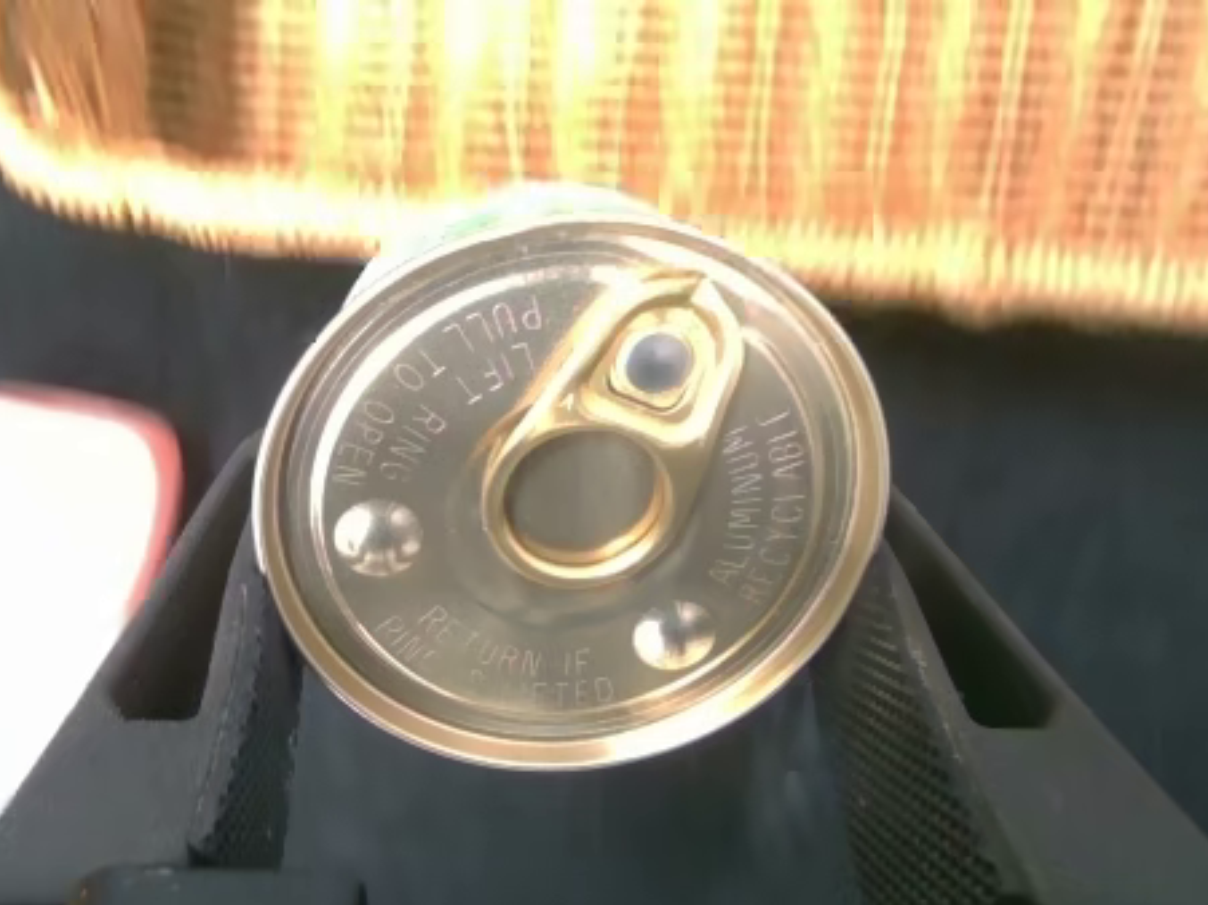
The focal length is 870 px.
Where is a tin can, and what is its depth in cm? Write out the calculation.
Position in the image: (574, 483)
Endpoints: (304, 360), (833, 625)
Size in pixels = sqrt((833 - 304)^2 + (625 - 360)^2) = 592 px
True size ≈ 6.8 cm
Distance from the camera = focal length * true size / size in pixels = 870 * 6.8 / 592 = 10.0 cm
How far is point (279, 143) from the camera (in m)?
0.217
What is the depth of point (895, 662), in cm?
9.3
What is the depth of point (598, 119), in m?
0.210
